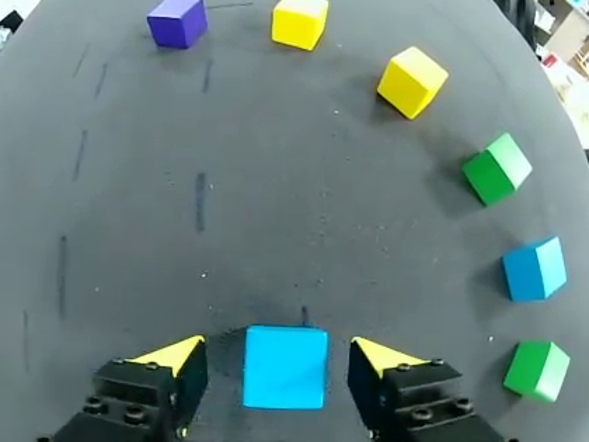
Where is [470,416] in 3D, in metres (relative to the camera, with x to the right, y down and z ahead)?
(0.048, 0.051, 0.055)

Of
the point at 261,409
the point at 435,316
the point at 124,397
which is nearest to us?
the point at 124,397

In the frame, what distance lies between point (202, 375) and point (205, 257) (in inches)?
2.21

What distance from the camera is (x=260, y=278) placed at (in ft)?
0.45

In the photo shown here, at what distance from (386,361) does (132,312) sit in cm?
11.7

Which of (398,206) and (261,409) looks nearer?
(261,409)

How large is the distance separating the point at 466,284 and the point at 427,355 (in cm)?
4.6

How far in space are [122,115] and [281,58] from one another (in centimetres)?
11.2

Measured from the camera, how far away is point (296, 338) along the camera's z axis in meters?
0.10

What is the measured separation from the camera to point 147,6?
198 millimetres

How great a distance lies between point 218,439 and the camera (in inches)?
4.31

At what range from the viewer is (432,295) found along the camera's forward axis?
0.463ft

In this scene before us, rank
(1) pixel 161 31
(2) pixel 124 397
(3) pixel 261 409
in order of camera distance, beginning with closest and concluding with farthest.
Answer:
(2) pixel 124 397 < (3) pixel 261 409 < (1) pixel 161 31

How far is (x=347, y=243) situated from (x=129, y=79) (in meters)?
0.18

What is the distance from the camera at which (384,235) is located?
148 mm

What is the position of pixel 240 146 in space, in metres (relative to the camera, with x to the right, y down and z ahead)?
(-0.029, -0.041, 0.156)

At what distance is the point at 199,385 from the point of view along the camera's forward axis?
0.10 metres

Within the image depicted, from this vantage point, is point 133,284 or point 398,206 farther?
point 398,206

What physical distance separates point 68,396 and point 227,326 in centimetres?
10.6

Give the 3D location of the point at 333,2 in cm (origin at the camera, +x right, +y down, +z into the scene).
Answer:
(3.8, -19.8, 21.2)

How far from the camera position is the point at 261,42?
18.5cm

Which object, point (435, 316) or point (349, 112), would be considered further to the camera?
point (349, 112)

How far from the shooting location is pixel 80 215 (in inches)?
5.35
